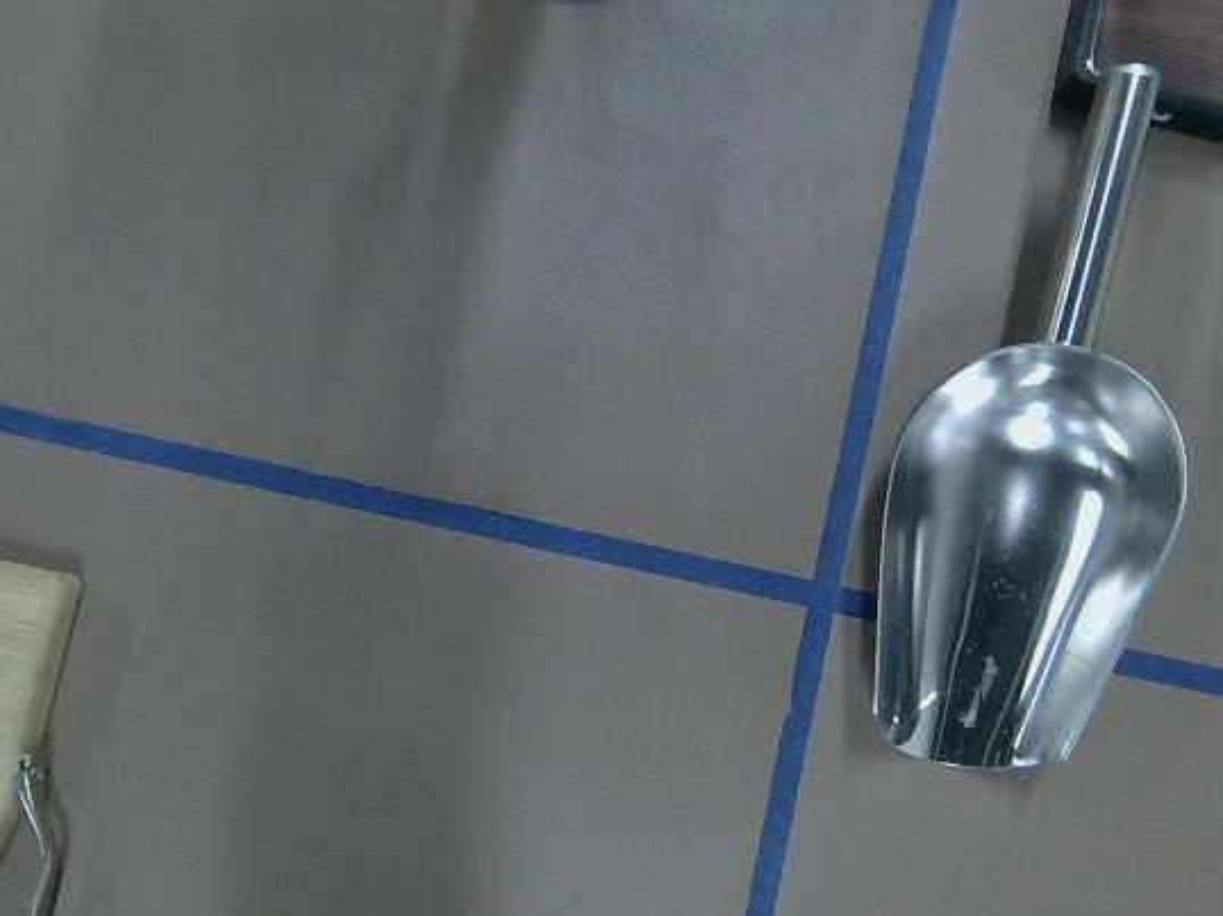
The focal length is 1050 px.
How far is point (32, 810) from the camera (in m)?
0.359
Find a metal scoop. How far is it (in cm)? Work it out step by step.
Location: (1030, 569)
Edge pixels: (954, 374), (1187, 481)
Size in pixels = sqrt((1187 - 954)^2 + (481 - 374)^2) = 256 px
True size: about 8.3 cm
Depth = focal length * true size / size in pixels = 1050 * 8.3 / 256 = 34.0 cm
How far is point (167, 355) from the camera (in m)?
0.382
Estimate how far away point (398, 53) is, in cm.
39.2
